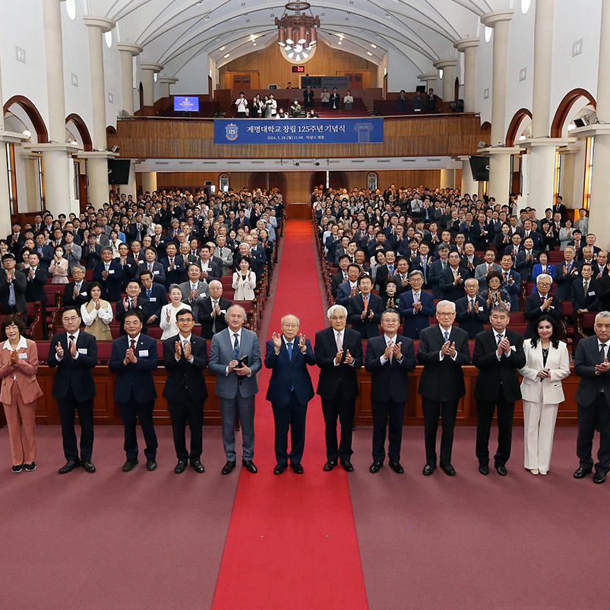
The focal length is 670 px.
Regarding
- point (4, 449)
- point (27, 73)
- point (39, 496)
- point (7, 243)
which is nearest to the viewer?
point (39, 496)

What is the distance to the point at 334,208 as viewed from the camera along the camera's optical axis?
2027 cm

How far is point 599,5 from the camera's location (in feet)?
48.2

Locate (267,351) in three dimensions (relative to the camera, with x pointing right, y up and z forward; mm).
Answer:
(-338, -414, 5932)

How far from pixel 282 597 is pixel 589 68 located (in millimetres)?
14938

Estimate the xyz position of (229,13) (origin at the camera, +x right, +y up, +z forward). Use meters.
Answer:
(-3.45, 13.36, 30.73)

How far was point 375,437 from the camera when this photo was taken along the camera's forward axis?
6077 mm

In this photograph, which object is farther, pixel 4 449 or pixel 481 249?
pixel 481 249

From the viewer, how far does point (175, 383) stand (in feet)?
19.6

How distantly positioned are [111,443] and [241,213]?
11.8 metres

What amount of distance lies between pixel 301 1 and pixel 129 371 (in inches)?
1086

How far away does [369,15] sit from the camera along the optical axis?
30.1m

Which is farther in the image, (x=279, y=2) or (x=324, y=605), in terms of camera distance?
(x=279, y=2)

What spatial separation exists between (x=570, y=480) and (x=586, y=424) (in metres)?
0.53

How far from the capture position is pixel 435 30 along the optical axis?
85.6 feet

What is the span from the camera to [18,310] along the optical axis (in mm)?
9276

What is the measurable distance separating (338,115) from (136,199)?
9.39m

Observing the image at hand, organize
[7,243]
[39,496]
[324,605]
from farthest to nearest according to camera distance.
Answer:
[7,243], [39,496], [324,605]

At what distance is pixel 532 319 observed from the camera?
8014 mm

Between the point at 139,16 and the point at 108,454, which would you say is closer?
the point at 108,454

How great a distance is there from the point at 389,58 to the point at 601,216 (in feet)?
78.8

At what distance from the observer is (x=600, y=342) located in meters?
5.82

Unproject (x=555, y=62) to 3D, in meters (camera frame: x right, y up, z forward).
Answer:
(6.51, 6.29, 17.33)
